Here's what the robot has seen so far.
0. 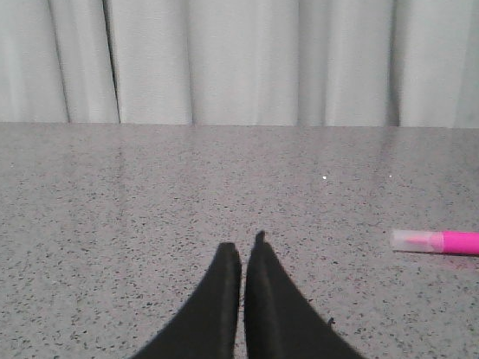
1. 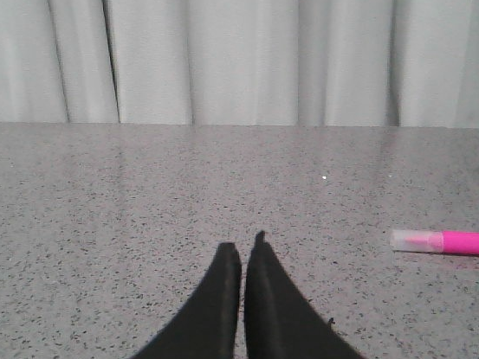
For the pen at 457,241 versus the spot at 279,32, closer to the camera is the pen at 457,241.
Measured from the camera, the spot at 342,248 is 33 cm away.
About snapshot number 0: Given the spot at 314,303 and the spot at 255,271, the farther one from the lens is the spot at 314,303.
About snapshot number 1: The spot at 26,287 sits 28 cm from the camera.
